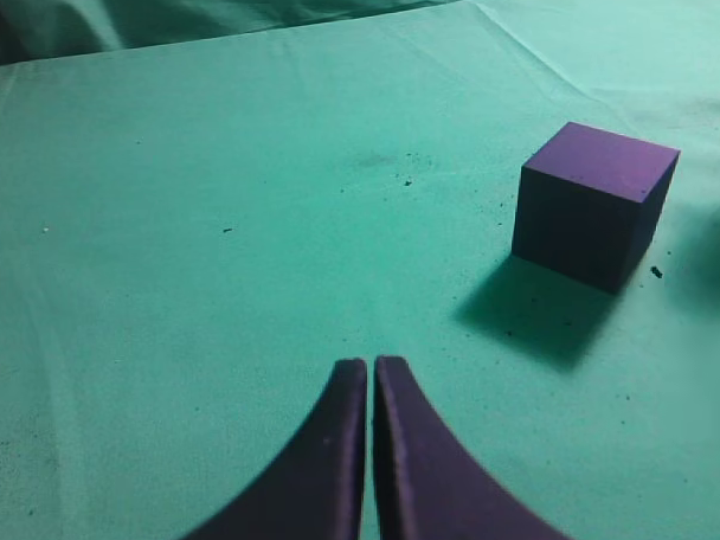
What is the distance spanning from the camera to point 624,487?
23.6cm

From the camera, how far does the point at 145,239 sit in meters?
0.382

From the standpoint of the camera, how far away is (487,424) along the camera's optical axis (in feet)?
0.859

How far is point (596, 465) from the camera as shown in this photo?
0.801 feet

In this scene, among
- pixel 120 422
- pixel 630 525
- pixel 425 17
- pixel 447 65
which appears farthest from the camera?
pixel 425 17

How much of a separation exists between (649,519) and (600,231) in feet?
0.437

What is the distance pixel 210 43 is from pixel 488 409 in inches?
20.92

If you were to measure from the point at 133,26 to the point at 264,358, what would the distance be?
0.517 m

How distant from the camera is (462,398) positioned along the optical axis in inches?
10.74

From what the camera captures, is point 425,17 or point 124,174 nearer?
point 124,174

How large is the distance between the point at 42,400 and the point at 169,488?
0.090m

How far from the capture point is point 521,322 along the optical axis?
0.304 meters

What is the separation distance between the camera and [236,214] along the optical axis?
0.395 m

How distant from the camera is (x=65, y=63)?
61.4 cm

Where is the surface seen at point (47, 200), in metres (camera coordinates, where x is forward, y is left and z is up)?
(0.424, 0.226, 0.050)

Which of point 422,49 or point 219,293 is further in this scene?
point 422,49

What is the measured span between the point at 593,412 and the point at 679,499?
0.045 m

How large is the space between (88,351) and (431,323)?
0.601ft

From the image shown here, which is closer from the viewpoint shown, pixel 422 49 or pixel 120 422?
pixel 120 422

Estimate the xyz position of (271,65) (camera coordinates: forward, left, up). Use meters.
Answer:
(0.578, 0.088, 0.204)

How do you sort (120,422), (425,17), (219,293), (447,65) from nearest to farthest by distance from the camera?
(120,422) → (219,293) → (447,65) → (425,17)

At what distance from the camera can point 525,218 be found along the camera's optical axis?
32.1 cm

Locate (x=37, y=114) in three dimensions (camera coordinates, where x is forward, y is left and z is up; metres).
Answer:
(0.529, 0.292, 0.141)
